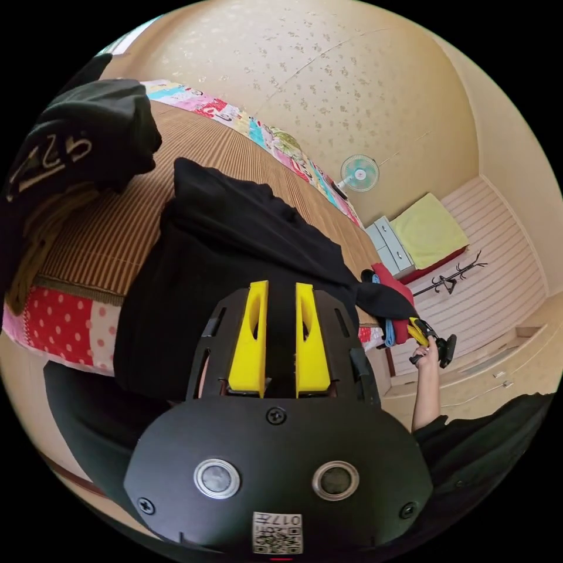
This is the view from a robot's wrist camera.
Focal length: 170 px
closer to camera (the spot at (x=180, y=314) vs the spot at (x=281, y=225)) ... The spot at (x=180, y=314).
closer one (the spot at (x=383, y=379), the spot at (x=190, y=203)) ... The spot at (x=190, y=203).
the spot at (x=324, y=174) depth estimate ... 157.3 centimetres.
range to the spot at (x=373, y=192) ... 184.9 centimetres.
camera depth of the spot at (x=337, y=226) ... 85.6 centimetres.
